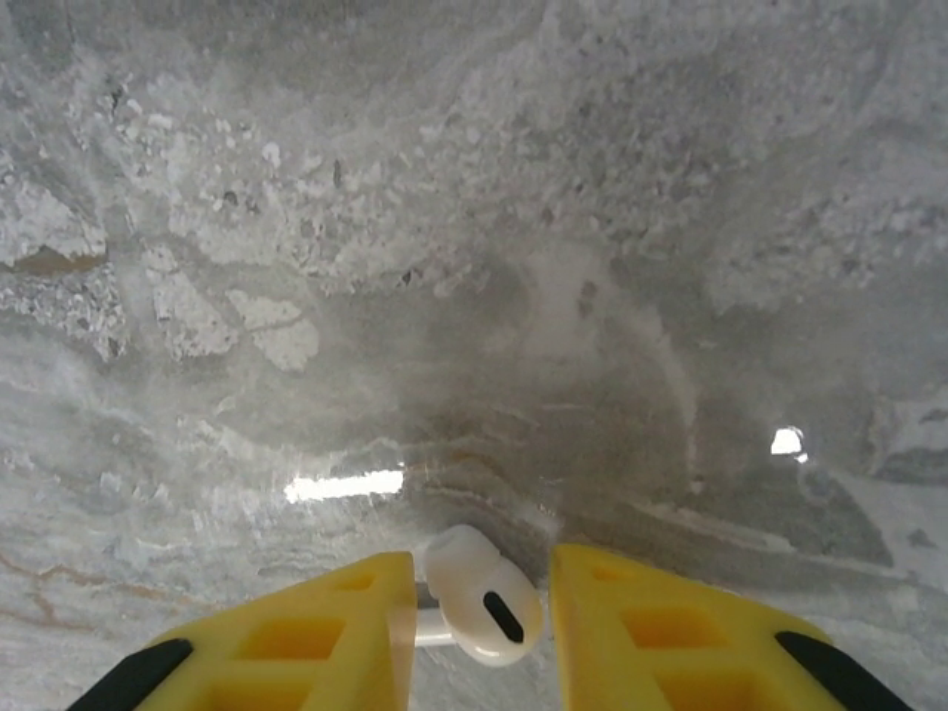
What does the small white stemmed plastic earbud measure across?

roughly 0.020 metres

